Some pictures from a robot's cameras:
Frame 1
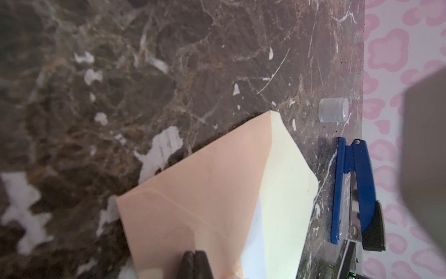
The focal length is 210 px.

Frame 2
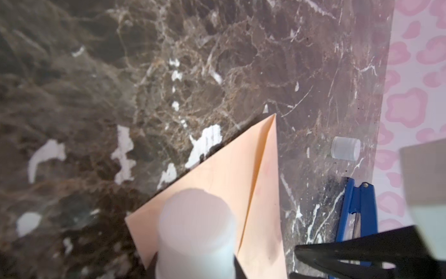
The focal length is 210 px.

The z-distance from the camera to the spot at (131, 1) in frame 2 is 7 centimeters.
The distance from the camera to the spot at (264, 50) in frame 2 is 14 centimeters.
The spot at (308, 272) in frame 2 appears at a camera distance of 8 centimeters.
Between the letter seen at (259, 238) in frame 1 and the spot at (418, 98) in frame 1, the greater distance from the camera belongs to the spot at (418, 98) in frame 1.
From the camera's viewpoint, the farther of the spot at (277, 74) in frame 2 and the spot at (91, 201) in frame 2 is the spot at (277, 74) in frame 2.
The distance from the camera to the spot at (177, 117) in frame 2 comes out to 9 centimeters.
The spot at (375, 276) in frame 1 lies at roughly 73 centimeters from the camera.
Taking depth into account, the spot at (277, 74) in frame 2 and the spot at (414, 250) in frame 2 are 13 centimeters apart.
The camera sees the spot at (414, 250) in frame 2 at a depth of 14 centimeters.
